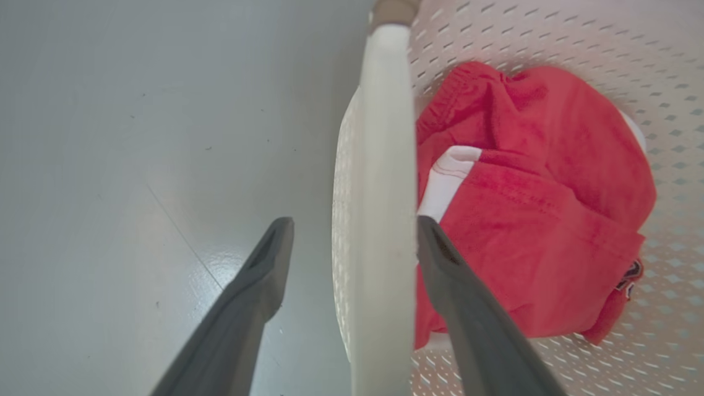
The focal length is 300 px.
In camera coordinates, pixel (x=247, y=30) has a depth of 22 cm.
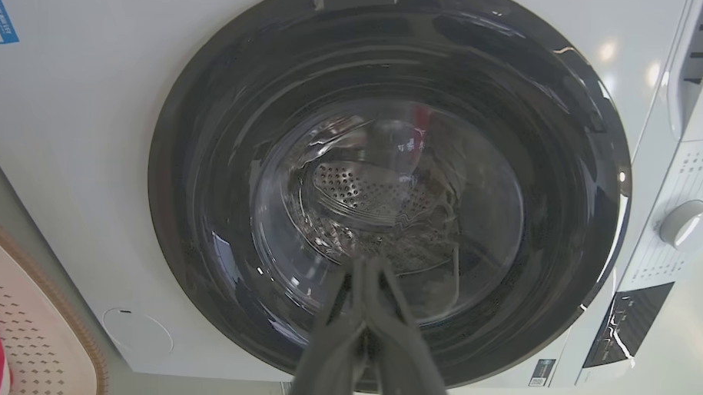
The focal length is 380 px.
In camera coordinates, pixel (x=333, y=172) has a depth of 40 cm.
